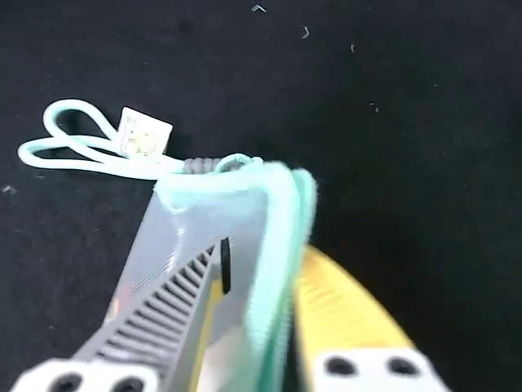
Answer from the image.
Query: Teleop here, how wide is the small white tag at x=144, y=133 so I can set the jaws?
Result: approximately 0.030 m
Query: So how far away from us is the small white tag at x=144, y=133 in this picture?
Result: approximately 0.218 m
